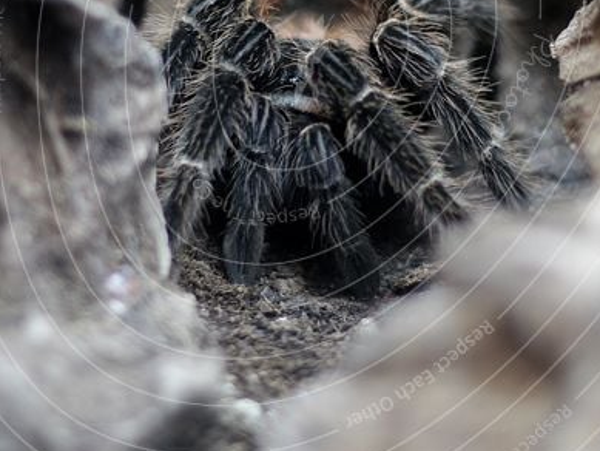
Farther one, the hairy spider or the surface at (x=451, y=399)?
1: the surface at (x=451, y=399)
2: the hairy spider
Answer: 2
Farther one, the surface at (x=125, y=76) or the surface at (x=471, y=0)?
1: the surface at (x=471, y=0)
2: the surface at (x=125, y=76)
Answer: 1
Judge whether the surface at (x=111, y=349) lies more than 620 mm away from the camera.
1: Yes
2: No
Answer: 2
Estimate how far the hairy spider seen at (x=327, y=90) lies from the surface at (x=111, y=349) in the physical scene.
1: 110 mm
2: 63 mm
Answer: 1
